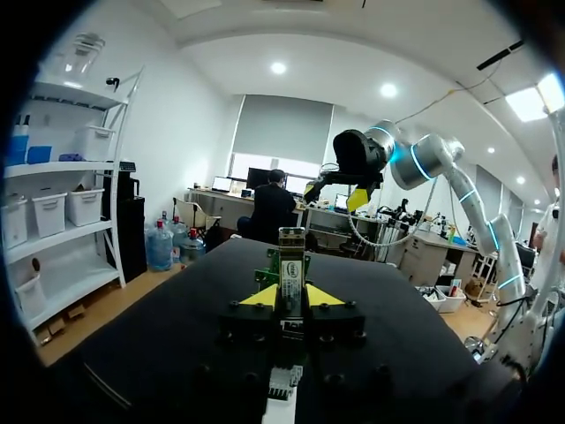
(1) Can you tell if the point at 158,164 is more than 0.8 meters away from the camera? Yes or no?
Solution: yes
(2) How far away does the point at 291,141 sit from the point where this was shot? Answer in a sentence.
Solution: Measured from the camera, the point at 291,141 is 2.98 meters away.
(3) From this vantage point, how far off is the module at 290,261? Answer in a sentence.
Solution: In this image, the depth of the module at 290,261 is roughly 0.11 meters.
